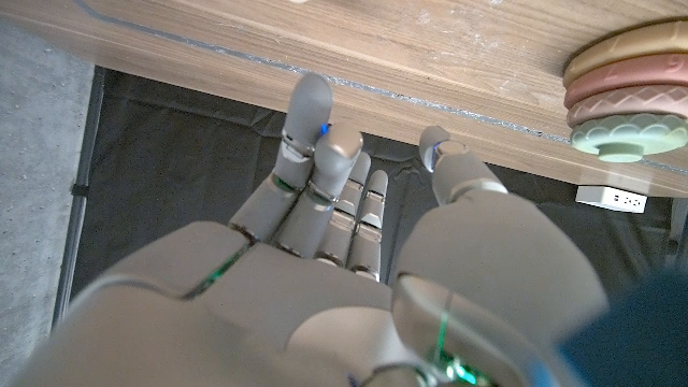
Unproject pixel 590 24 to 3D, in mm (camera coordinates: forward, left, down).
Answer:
(177, -179, -121)

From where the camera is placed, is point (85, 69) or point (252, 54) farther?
point (85, 69)

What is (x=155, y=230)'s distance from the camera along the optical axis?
57.3 centimetres

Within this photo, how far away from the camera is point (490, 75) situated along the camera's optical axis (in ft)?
0.866

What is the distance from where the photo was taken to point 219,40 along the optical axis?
309 mm

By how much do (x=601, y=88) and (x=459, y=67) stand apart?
0.119m

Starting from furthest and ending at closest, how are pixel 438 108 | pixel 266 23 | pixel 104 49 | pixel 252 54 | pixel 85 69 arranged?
pixel 85 69 → pixel 104 49 → pixel 438 108 → pixel 252 54 → pixel 266 23

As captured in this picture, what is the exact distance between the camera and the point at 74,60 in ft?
1.663

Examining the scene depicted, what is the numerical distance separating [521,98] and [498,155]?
0.299 m

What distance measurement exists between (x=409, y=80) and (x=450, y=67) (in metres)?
0.057

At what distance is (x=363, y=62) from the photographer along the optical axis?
11.50 inches

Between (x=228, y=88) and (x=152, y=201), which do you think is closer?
(x=228, y=88)

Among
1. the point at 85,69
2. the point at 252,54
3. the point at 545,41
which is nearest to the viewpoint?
the point at 545,41

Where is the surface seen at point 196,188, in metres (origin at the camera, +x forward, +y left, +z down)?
(0.575, 0.364, -0.029)

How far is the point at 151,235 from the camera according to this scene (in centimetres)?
57.2

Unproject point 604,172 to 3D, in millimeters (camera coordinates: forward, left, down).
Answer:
(532, -569, -60)

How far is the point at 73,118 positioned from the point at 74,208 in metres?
0.189

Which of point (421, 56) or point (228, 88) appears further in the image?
point (228, 88)

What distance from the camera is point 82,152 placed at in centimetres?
55.9

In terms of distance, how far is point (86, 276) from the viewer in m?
0.574

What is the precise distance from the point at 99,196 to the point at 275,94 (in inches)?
19.45

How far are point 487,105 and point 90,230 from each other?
860 mm

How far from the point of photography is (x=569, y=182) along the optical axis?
2.281 ft
